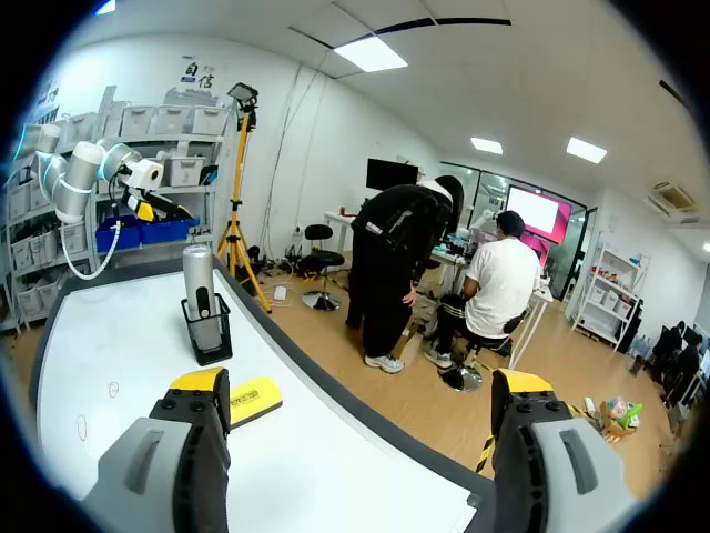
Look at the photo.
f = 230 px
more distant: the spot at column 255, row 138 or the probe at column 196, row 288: the spot at column 255, row 138
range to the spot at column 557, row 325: 2.7 m
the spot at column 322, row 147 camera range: 2.8 m
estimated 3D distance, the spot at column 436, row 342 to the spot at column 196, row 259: 1.7 m
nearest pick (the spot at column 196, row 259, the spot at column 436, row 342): the spot at column 196, row 259
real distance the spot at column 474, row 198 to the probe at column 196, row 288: 6.0 m
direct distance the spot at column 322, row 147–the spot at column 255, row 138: 1.0 m
